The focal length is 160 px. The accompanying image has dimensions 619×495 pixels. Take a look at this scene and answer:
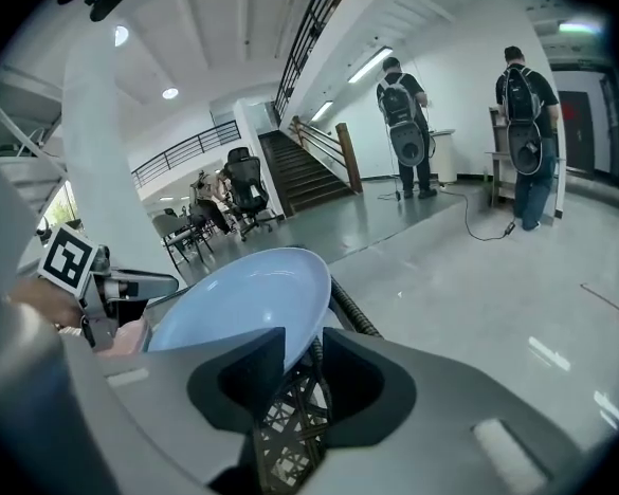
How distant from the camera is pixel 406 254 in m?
1.07

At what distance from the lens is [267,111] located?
5257mm

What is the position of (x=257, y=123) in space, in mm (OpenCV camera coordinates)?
(-2034, -4975, 5287)

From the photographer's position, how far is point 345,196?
2.82 meters

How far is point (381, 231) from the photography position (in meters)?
1.15

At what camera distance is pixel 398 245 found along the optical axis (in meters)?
1.04

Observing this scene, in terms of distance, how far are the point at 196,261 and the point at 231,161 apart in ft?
4.82

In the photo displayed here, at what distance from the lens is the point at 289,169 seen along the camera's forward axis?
3.44 metres

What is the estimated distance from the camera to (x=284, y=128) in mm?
4804

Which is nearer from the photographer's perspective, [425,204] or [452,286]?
[452,286]

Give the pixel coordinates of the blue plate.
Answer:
(247, 292)

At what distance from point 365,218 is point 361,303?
2.920 feet

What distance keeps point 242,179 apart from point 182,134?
572.1cm

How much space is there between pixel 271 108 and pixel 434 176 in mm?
6458

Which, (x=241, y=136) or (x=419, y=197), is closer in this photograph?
(x=419, y=197)

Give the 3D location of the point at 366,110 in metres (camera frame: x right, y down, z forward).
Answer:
(1.333, -3.172, 2.943)

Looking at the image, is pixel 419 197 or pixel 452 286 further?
pixel 419 197

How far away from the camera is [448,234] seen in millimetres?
1189
